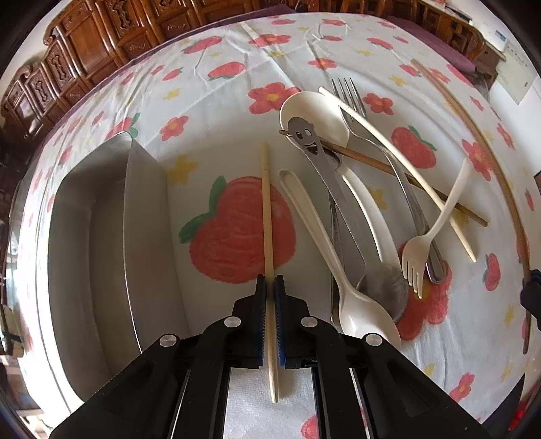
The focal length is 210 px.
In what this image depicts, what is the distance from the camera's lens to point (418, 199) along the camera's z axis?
0.132 metres

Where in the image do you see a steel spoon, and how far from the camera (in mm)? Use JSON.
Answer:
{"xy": [384, 288], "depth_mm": 102}

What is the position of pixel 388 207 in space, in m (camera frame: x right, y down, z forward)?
(0.086, -0.017, 0.134)

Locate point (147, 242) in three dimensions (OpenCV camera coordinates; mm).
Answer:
(-76, 8, 114)

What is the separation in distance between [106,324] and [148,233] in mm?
112

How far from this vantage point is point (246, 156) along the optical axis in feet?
0.524

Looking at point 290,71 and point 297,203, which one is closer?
point 297,203

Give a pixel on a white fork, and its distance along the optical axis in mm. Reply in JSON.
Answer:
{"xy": [417, 251], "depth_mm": 111}

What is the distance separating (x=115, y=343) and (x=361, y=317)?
0.198 meters

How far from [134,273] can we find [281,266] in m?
0.089

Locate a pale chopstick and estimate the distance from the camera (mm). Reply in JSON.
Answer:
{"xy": [267, 216], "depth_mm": 141}

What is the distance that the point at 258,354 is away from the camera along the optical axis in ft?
0.223

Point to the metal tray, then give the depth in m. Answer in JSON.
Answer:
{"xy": [145, 236], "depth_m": 0.113}

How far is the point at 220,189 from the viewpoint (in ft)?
0.505

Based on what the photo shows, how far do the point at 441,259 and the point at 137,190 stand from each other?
22.0 cm

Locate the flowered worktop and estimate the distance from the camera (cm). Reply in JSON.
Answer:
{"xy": [216, 84], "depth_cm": 19.8}

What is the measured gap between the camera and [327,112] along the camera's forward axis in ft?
0.471

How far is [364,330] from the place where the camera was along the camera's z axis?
0.097 metres

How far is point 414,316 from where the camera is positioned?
0.359ft

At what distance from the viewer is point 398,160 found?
126 mm

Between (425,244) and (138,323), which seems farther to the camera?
(425,244)

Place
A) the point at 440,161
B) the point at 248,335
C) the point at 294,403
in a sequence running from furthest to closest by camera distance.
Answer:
the point at 440,161 → the point at 294,403 → the point at 248,335

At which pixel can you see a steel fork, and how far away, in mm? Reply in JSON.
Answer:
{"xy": [402, 177], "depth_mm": 124}
